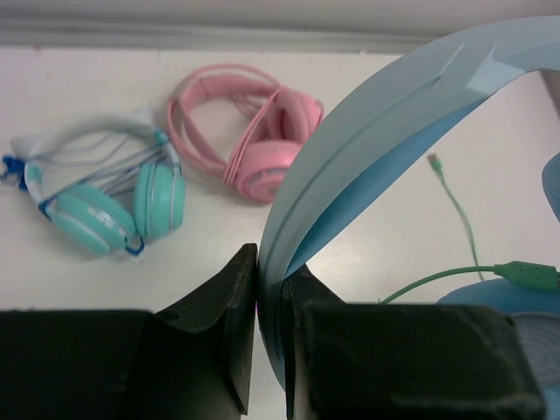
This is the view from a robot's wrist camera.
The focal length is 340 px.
The headband @ (394, 96) from the teal headphones @ (105, 201), distance in mm?
340
Could you estimate how far the teal headphones @ (105, 201) is from the camera in mm?
355
Depth to point (13, 199), please. Measure in mm.
394
How far away from the viewer does point (162, 286) sit in mm?
421
What distance is there between point (129, 191) and point (162, 286) in mm?
127
Depth estimate for the headband @ (394, 96), please. Measure in mm.
92
how far away is point (468, 210) from the camera in this shot
Measure in mm.
610
